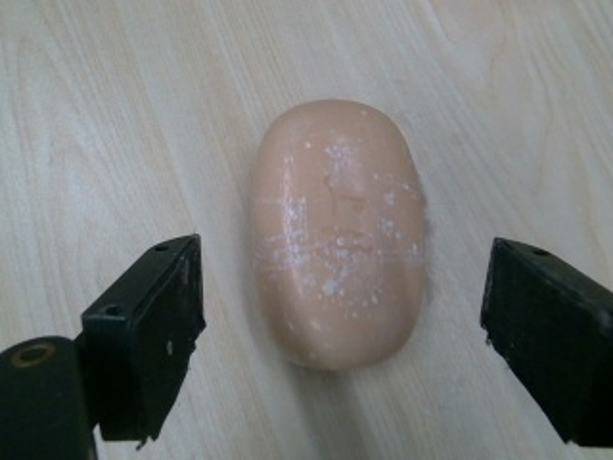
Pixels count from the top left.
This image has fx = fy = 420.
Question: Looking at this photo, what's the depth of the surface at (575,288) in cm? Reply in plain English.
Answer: The surface at (575,288) sits 7.1 centimetres from the camera.

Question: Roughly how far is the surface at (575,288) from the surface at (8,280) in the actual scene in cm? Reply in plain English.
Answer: The surface at (575,288) and the surface at (8,280) sit about 17.1 centimetres from each other.

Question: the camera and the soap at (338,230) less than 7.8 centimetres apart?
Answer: nope

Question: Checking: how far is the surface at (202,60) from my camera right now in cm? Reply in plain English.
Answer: The range from the camera to the surface at (202,60) is 16.5 centimetres.

